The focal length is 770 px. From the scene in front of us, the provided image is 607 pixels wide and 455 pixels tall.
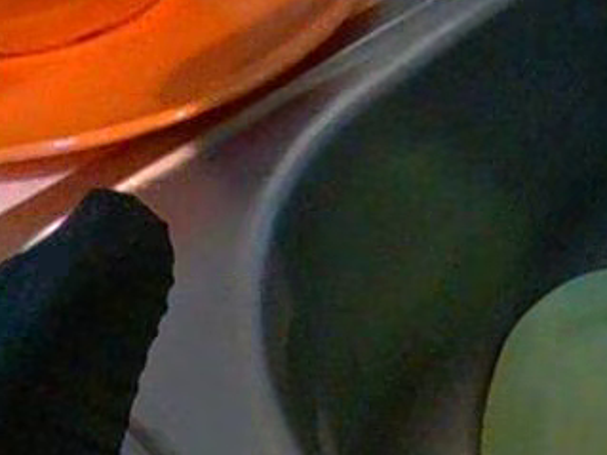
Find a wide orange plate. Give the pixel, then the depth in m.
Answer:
[202, 12], 0.293 m

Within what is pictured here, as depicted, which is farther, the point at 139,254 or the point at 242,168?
the point at 242,168

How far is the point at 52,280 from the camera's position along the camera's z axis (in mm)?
80

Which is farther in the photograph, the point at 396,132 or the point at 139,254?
the point at 396,132

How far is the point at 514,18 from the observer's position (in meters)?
0.286

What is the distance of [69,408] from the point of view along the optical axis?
0.075 meters

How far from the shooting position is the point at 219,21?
28.5cm

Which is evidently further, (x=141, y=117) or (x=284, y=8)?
(x=284, y=8)

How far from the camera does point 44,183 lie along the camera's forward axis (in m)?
0.234

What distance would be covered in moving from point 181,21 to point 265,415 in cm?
17.8

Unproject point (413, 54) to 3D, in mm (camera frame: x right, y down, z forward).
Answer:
(39, -61, 264)

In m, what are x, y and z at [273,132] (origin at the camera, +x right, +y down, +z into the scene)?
(-0.009, -0.030, 0.237)

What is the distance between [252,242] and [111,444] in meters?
0.124

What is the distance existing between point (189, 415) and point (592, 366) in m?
0.228

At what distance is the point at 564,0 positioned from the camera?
30.0 cm

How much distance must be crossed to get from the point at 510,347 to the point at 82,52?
22.2cm

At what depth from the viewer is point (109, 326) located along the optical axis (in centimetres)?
8.4

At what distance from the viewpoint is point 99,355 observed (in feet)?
0.266
